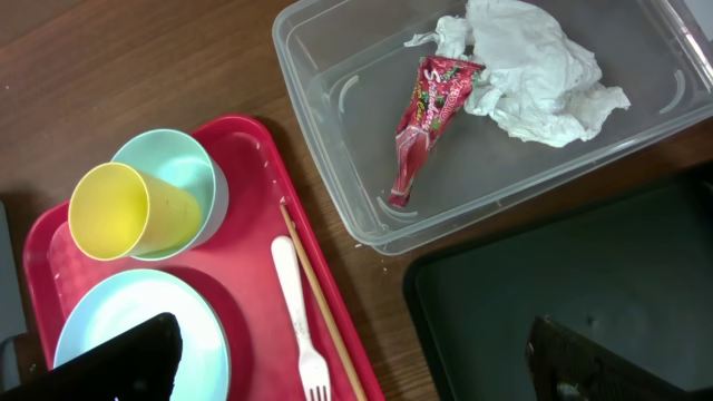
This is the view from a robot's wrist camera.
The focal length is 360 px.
1. A horizontal scan of the image sees the yellow cup before the red wrapper. At which edge, left or right, does the scan finish?
right
2. Suppose the robot spins its wrist half a turn around the camera's viewing axis. Would the red wrapper then appear right or left of the yellow cup?
left
3. Is the bowl at (164, 154) closer to the right or left edge of the photo?
left
